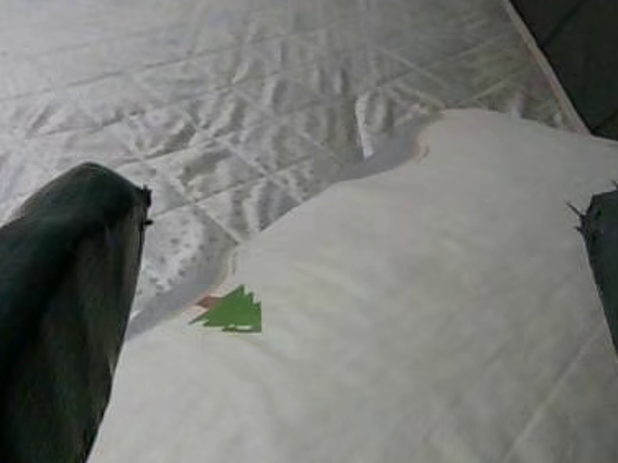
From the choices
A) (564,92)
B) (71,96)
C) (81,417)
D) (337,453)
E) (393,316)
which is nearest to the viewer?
(81,417)

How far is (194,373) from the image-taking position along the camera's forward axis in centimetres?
37.9

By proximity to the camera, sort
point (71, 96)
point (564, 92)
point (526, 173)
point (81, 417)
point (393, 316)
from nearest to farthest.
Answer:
point (81, 417)
point (393, 316)
point (526, 173)
point (71, 96)
point (564, 92)

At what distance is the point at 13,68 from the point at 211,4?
0.36 m

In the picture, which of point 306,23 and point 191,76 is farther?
point 306,23

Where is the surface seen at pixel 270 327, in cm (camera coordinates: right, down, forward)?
(-2.2, 5.5, 39.6)

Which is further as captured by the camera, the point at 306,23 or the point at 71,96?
the point at 306,23

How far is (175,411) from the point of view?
1.197 feet

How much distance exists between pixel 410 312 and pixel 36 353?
1.134ft

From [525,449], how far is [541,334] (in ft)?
0.25

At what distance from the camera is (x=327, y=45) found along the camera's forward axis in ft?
3.39

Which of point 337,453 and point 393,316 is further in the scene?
point 393,316

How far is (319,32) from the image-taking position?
1065 mm

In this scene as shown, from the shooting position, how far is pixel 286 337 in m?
0.39

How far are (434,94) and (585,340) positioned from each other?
1.974 ft

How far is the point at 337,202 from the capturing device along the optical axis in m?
0.50

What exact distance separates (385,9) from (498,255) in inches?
32.71

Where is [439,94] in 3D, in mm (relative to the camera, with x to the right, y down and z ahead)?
(187, -197, 952)

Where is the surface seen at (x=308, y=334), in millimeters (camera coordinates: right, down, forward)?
(0, 58, 388)

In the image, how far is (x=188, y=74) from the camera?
0.91 metres

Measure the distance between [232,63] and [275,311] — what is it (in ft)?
2.04

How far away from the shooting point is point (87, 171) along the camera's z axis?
0.09 metres

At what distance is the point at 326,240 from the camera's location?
45.6cm
